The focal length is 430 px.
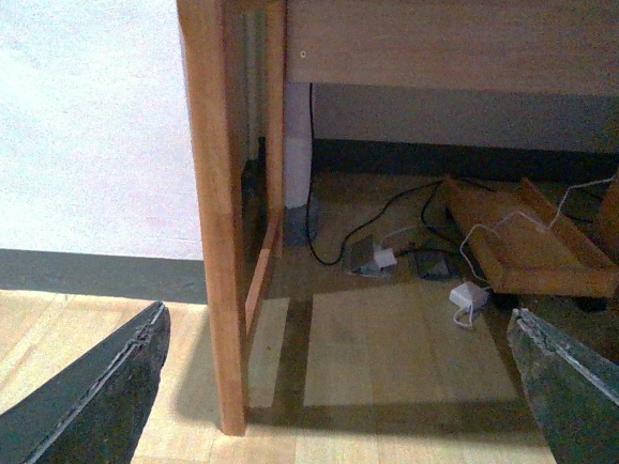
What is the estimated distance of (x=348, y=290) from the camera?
947 millimetres

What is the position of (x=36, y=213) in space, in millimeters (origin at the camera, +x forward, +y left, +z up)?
(767, 500, 34)

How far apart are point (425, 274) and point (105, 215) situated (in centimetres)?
69.6

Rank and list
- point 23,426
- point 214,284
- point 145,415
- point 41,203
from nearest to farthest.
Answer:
point 23,426, point 145,415, point 214,284, point 41,203

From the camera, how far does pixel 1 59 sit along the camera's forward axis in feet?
2.08

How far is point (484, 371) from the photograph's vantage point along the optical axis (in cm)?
75.7

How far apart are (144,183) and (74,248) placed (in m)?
0.21

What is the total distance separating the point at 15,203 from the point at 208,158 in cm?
57.0

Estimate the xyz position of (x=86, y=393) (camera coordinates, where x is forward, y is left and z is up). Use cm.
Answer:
(6.9, 3.7, -2.7)

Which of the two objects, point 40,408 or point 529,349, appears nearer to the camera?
point 40,408

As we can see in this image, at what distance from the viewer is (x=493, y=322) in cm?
87.5

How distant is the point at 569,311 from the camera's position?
905 mm

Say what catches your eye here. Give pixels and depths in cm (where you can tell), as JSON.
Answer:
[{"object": "wooden wheeled trolley", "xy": [532, 258]}, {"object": "desk leg", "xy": [215, 204], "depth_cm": 42.6}]

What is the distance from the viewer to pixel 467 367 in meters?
0.76

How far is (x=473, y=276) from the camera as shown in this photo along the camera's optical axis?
998 millimetres

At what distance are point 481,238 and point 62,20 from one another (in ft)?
2.84

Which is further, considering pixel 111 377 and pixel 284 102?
pixel 284 102

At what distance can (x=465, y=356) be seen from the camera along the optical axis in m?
0.79
